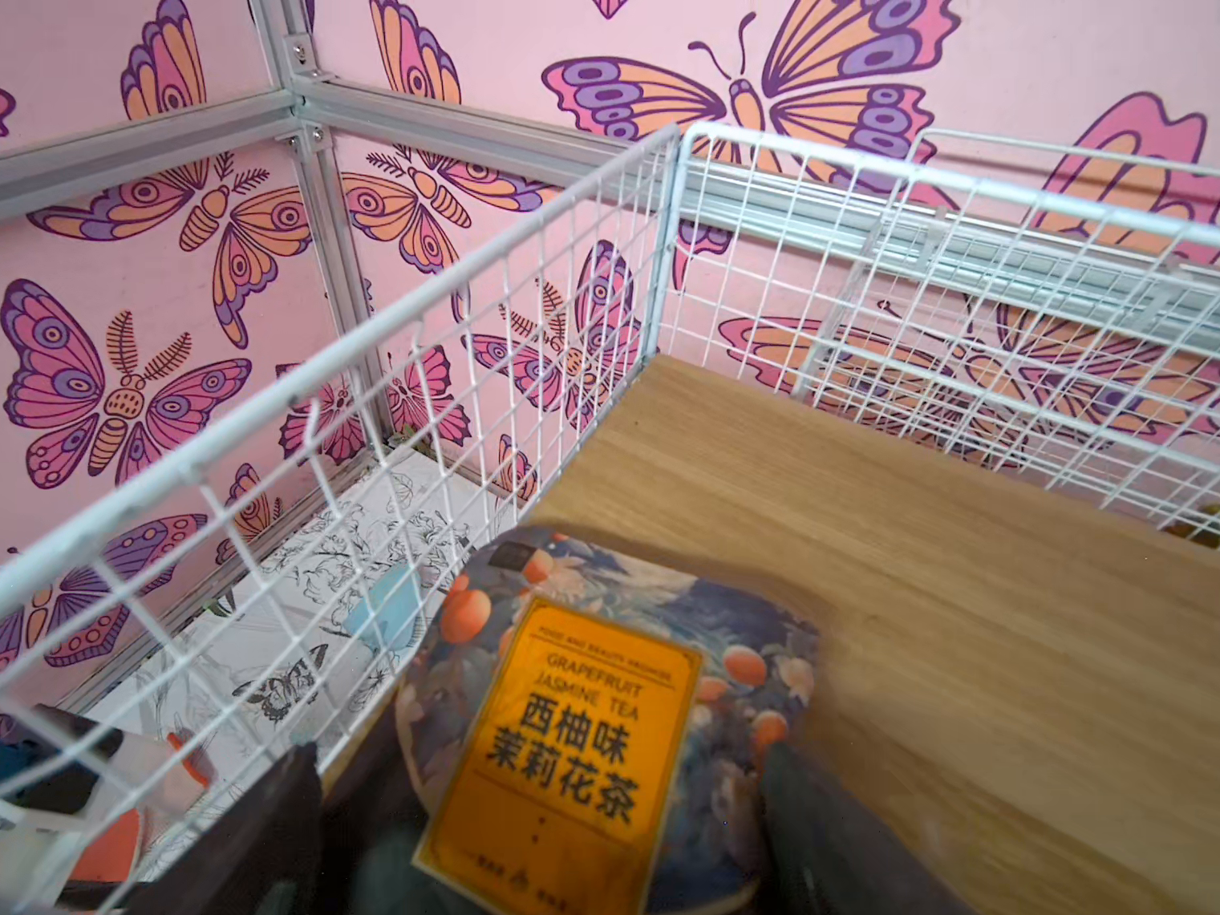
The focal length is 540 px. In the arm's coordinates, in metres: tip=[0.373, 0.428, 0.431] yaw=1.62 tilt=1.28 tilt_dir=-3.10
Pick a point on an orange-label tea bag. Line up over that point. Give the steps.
Orange-label tea bag: at (577, 751)
Where the gripper would land: (546, 780)
Offset right in the image: about 0.005 m
Offset up in the image: about 0.004 m
Image right, in the arm's axes = (cos(yaw), sin(yaw)) = (cos(1.62), sin(1.62)) = (-0.049, 0.999)
Image up, in the arm's axes = (-sin(yaw), cos(yaw)) = (-0.999, -0.049)
Move = offset right * image right + offset up * image up = 0.005 * (-0.049, 0.999) + 0.004 * (-0.999, -0.049) = (-0.004, 0.005) m
New position = tip + move = (0.373, 0.428) + (-0.004, 0.005) = (0.369, 0.433) m
Length of the move = sqrt((-0.004)^2 + 0.005^2) = 0.006 m
Already lined up (within 0.02 m)? 0.006 < 0.02, so yes
